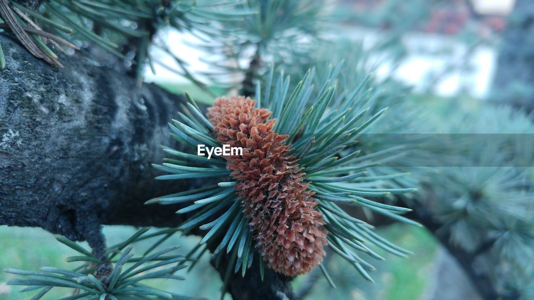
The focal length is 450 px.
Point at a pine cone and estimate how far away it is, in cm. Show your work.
Pixel: (270, 188)
Edges: (230, 98), (307, 271)
Size in pixels = √((307 - 230)² + (271 - 98)²) = 189 px
Physical size ≈ 4.6 cm
Distance = focal length × physical size / size in pixels = 450 × 4.6 / 189 = 11.0 cm
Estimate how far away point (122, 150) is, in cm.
12.1
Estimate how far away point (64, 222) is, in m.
0.12
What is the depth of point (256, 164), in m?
0.11
